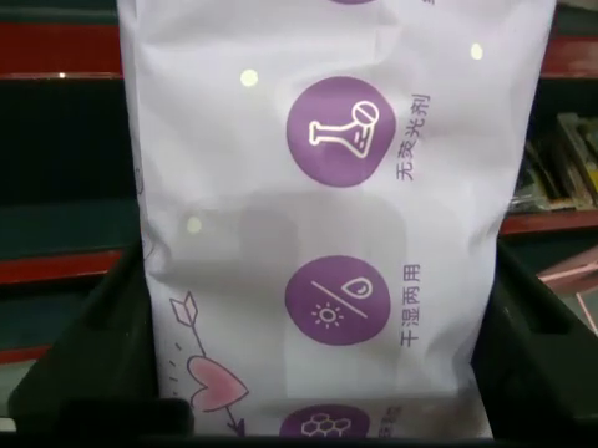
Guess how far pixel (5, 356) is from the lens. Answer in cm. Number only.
87.1
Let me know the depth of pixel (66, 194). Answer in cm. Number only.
66.7
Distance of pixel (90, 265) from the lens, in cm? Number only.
65.4
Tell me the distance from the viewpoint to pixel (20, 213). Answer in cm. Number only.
64.8
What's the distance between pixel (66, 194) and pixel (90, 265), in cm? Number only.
12.9
